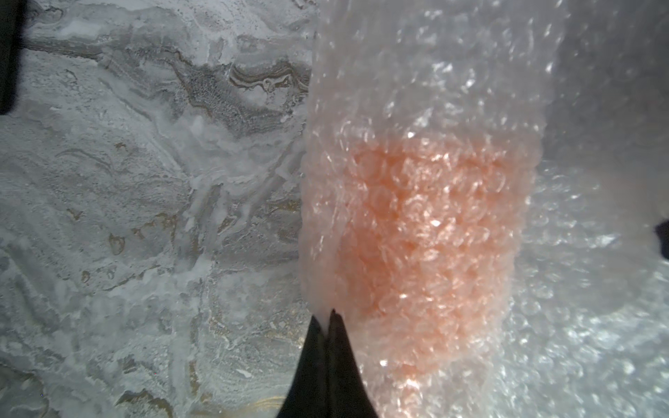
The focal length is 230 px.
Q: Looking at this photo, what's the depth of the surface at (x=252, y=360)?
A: approx. 177mm
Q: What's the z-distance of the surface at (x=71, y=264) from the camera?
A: approx. 187mm
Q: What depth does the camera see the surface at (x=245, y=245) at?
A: approx. 184mm
